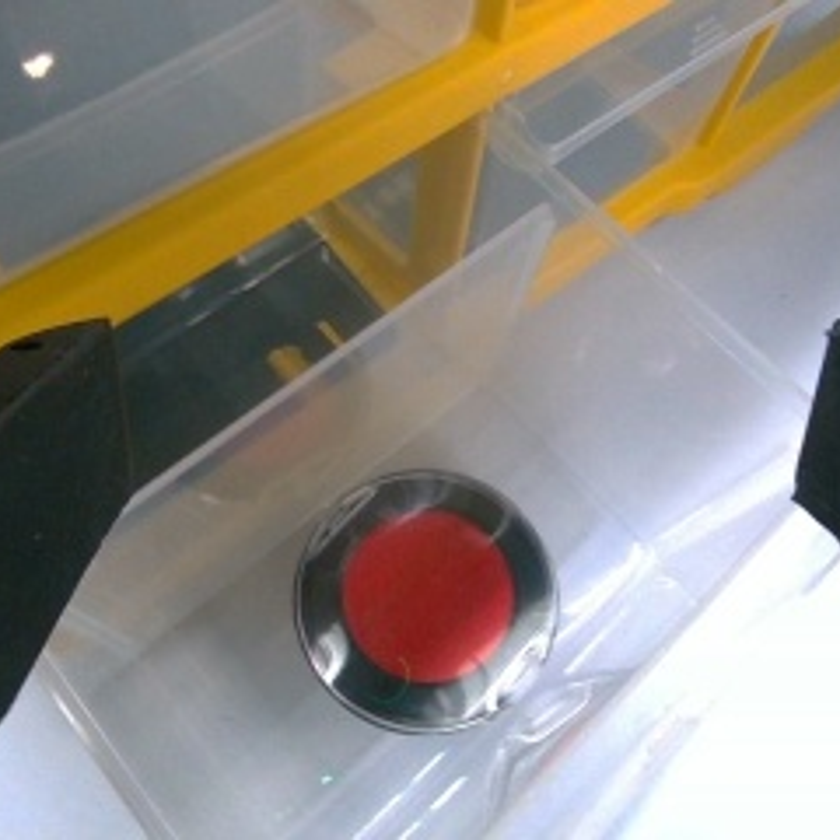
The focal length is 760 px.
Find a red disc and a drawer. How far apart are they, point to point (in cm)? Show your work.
Red disc: at (428, 586), depth ~ 17.9 cm
Drawer: at (222, 743), depth ~ 19.2 cm
Difference in the image plane ~ 6.7 cm
Depth difference = 19.2 - 17.9 = 1.3 cm
Straight-line distance = sqrt(difference in the image plane**2 + depth difference**2) = sqrt(6.7**2 + 1.3**2) = 6.8 cm
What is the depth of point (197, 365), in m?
0.227
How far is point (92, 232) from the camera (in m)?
0.108
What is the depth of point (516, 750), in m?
0.196
